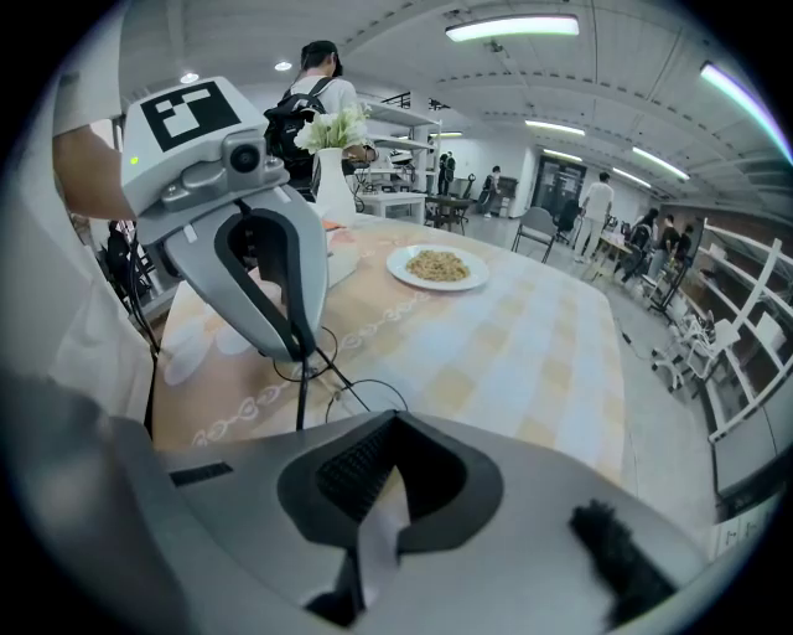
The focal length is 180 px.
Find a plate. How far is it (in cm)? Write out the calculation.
Location: (400, 257)
Edge pixels: (386, 262), (489, 272)
Apparent size = sqrt((489 - 386)^2 + (272 - 262)^2) = 103 px
Real size ≈ 15.3 cm
Distance from the camera = focal length * real size / apparent size = 180 * 15.3 / 103 = 26.7 cm
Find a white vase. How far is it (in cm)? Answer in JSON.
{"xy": [335, 195], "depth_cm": 39.9}
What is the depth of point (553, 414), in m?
0.110
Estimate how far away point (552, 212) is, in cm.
372.9
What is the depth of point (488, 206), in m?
4.225
